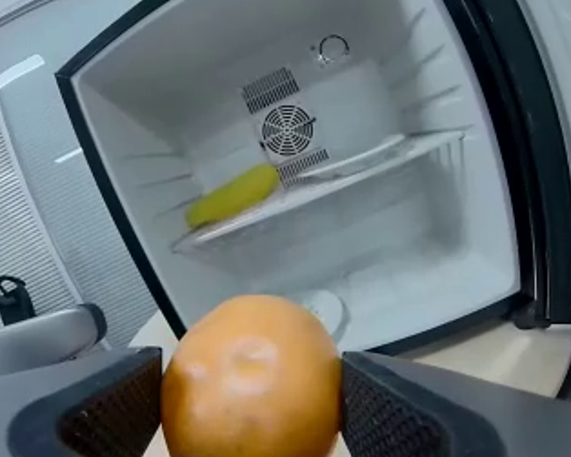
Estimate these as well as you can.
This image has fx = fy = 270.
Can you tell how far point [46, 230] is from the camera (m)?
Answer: about 0.996 meters
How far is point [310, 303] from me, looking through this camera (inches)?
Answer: about 14.9 inches
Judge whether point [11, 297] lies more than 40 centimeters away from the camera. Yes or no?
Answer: yes
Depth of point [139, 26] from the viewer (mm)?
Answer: about 209 millimeters
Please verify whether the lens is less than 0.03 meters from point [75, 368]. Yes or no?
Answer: no
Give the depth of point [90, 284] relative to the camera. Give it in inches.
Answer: about 42.9 inches
